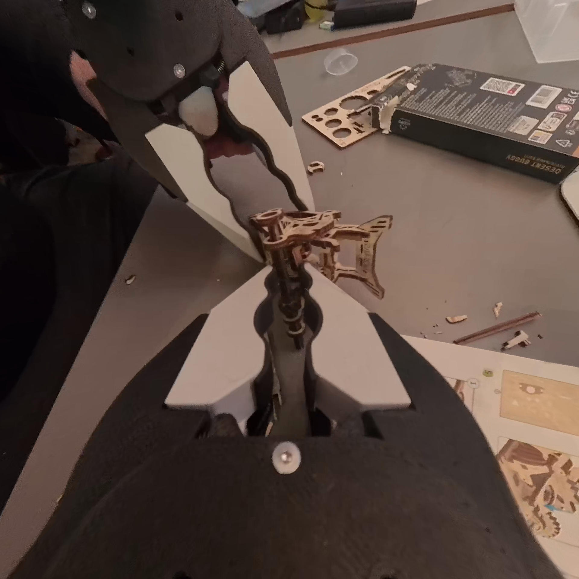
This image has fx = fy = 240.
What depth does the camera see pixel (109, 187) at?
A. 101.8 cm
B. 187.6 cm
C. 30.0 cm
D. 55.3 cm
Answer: C.
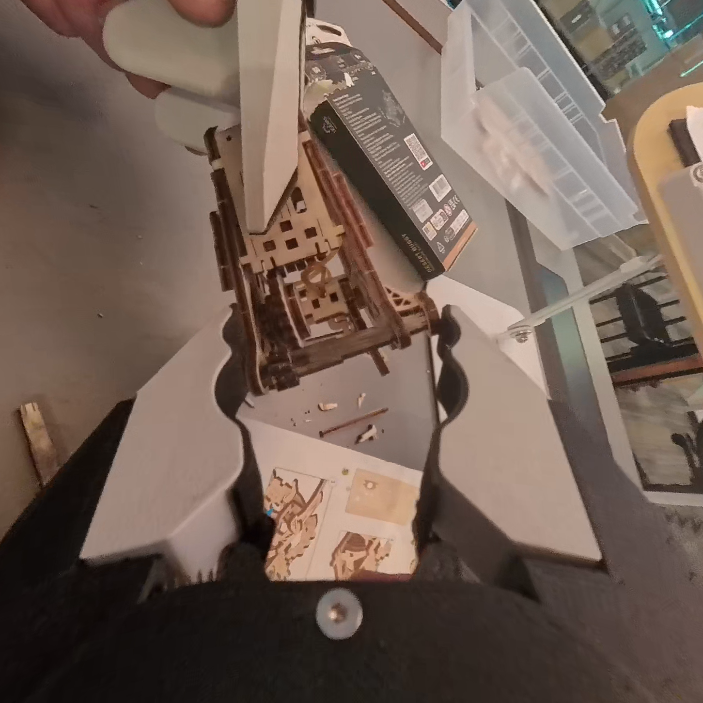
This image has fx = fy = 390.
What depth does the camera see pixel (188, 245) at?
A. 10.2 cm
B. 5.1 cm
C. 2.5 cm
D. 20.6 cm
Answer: D.
